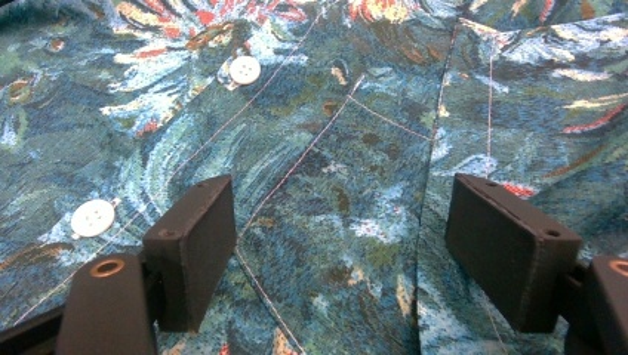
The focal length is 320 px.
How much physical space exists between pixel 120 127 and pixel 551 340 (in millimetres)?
251

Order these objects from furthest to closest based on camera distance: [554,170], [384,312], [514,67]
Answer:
[514,67], [554,170], [384,312]

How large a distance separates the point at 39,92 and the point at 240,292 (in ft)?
0.724

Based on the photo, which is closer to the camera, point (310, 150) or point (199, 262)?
point (199, 262)

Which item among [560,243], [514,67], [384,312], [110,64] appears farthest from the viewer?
[110,64]

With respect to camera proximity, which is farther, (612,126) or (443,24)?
(443,24)

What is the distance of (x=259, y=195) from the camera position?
178mm

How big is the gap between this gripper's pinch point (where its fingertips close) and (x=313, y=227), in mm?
61

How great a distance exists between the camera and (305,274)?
15.6cm

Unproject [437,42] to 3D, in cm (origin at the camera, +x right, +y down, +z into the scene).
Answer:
(9.1, -9.9, 23.4)

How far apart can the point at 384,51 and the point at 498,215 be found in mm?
177

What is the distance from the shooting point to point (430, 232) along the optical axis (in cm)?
16.5

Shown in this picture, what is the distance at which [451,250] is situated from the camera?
0.117 metres

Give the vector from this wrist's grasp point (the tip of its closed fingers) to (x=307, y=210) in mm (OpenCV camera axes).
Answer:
(-12, 12, 62)

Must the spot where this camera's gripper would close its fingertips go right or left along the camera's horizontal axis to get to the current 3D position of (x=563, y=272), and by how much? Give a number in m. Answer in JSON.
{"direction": "right", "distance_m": 0.047}

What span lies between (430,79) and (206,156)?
155 millimetres

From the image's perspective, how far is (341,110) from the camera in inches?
8.19

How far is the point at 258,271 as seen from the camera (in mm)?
156

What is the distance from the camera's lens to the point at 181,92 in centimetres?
22.1

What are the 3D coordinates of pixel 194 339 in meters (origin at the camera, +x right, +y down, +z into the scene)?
(-0.053, 0.072, 0.142)

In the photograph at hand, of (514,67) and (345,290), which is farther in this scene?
(514,67)

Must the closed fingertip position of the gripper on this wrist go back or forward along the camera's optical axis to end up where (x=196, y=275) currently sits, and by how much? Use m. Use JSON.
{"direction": "back", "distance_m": 0.035}

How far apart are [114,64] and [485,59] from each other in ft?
0.885

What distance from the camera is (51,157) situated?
204 mm

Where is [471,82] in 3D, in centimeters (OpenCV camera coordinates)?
(10.5, -6.3, 21.3)

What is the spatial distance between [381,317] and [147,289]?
0.363 feet

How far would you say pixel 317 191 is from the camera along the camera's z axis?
18.0 cm
